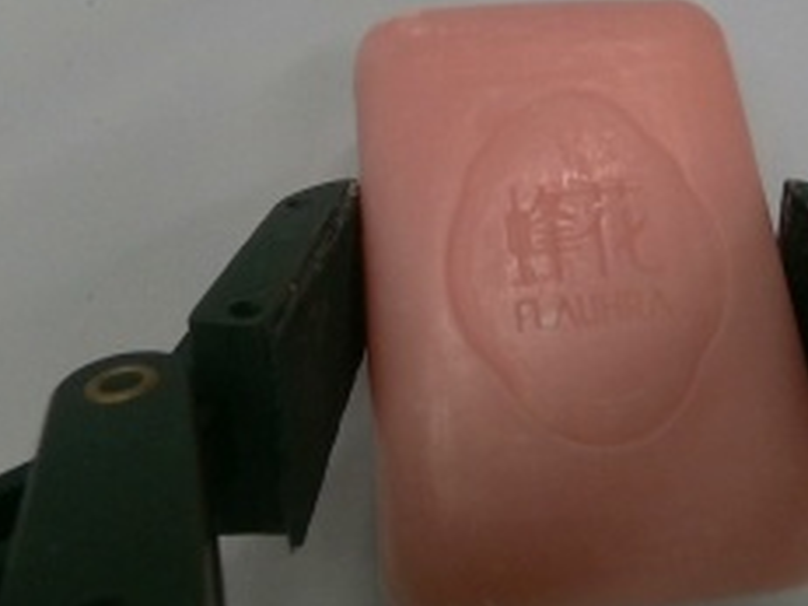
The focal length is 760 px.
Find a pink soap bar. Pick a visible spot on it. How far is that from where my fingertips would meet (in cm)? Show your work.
Where the fingertips would meet: at (554, 243), depth ~ 11.4 cm
Pink soap bar: at (606, 464), depth ~ 7.5 cm
Forward = object depth - fingertip depth = 7.5 - 11.4 = -3.9 cm
Right of the fingertips ~ 0.2 cm
Down from the fingertips ~ 1.9 cm
Total distance = sqrt(forward**2 + right**2 + down**2) = sqrt((-3.9)**2 + 0.2**2 + 1.9**2) = 4.3 cm
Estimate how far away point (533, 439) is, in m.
0.075
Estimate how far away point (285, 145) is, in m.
0.125
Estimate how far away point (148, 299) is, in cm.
11.4
